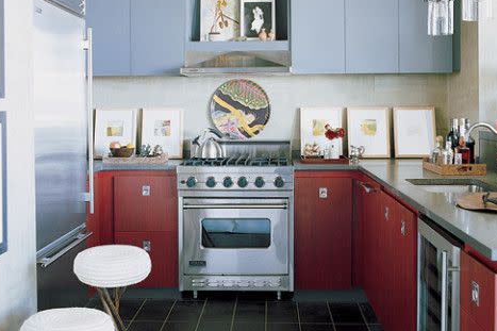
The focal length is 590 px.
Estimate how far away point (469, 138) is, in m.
3.551
